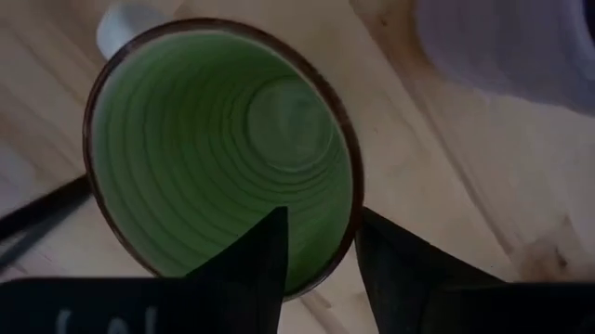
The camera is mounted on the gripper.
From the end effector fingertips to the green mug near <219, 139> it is 0.07 m.
